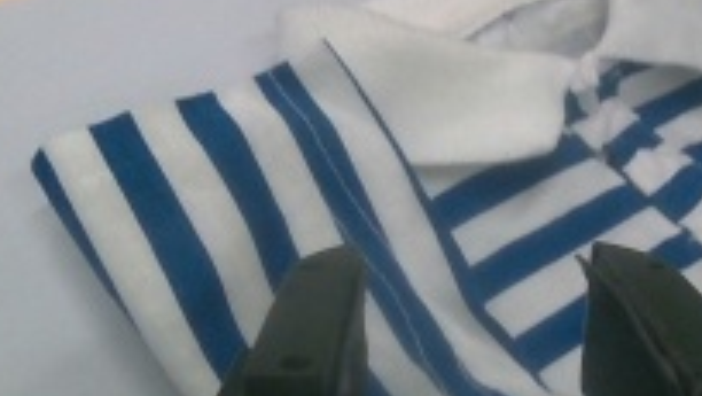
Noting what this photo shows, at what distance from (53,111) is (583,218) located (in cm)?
13.1

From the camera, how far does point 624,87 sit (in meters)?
0.20

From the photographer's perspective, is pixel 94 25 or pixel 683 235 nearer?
pixel 683 235

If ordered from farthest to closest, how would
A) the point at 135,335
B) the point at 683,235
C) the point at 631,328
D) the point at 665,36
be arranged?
the point at 665,36
the point at 683,235
the point at 135,335
the point at 631,328

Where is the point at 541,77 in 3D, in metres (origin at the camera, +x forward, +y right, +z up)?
(0.189, 0.048, 0.030)

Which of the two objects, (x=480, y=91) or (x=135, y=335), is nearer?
(x=135, y=335)

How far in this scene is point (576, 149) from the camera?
0.610 ft

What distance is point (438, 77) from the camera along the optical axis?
0.603 ft

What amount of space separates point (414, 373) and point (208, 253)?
0.05 meters

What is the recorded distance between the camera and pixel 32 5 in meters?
0.21

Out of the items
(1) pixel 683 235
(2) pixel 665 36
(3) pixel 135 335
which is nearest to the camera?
(3) pixel 135 335

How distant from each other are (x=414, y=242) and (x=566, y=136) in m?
0.06

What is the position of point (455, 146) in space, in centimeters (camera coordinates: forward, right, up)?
(17.6, 2.5, 1.2)

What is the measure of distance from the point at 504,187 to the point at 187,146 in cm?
7.3

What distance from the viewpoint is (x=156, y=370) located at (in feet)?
0.47

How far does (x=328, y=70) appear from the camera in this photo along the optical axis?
175 mm

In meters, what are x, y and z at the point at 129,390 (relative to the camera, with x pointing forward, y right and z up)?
(0.141, -0.042, -0.036)

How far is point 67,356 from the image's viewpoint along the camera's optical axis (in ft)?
0.48

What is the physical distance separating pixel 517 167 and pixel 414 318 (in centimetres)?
6.9

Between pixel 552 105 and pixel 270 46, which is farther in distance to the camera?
pixel 270 46

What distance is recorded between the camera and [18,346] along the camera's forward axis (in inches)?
5.76

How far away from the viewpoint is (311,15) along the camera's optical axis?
0.19m

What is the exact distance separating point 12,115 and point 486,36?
0.12 metres
